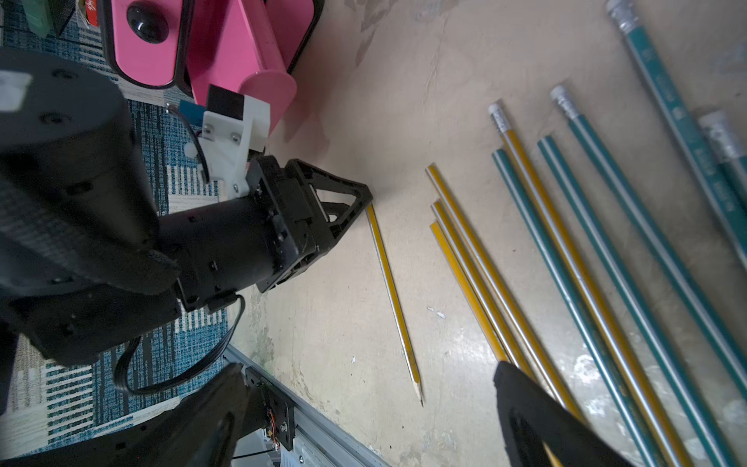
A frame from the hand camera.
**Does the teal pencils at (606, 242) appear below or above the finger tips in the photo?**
The teal pencils at (606, 242) appears above the finger tips in the photo.

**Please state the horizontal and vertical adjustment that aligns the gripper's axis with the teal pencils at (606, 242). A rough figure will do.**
The gripper should go 5 in to the right and 1 in up.

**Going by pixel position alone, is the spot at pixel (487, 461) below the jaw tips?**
Yes.

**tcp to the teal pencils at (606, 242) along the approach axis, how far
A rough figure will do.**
Roughly 2 in.

